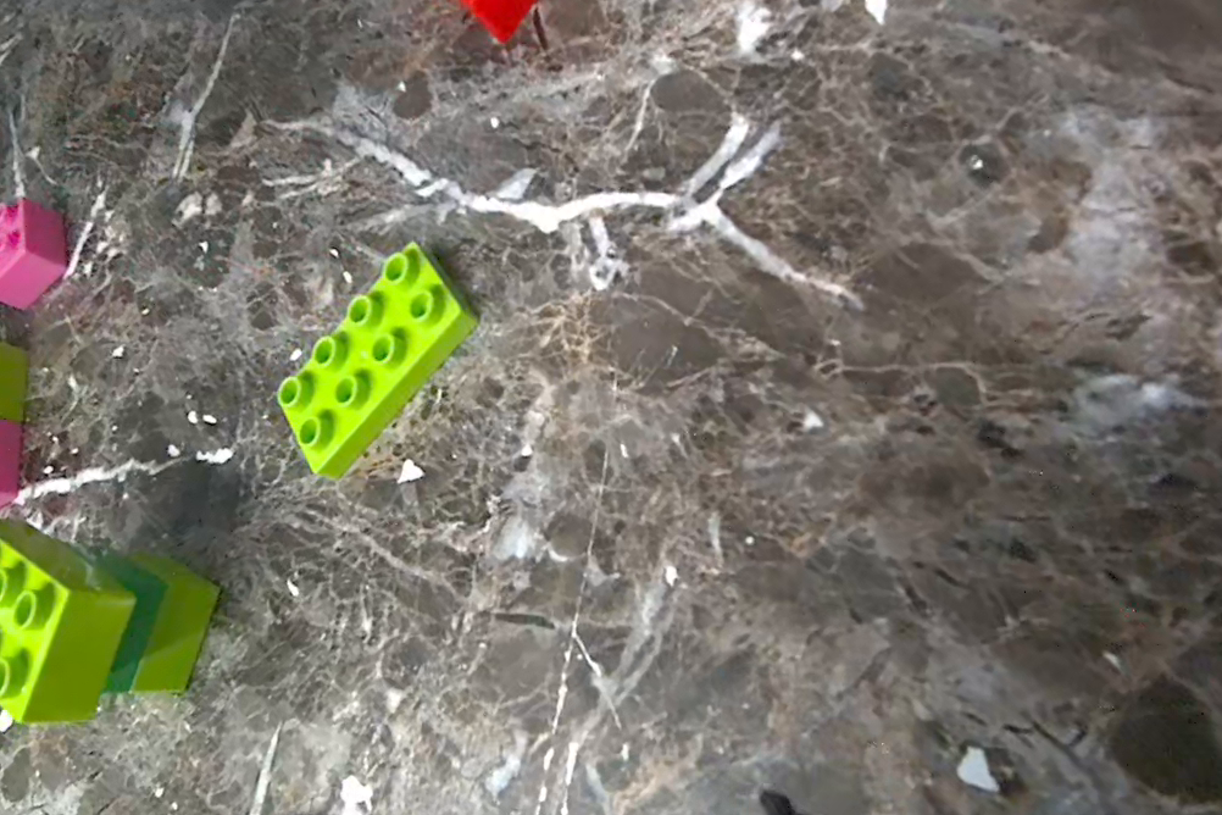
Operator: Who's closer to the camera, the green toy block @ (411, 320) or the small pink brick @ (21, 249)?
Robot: The green toy block.
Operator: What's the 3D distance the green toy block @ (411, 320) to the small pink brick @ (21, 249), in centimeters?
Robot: 22.0 cm.
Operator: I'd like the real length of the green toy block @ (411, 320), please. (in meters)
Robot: 0.063 m.
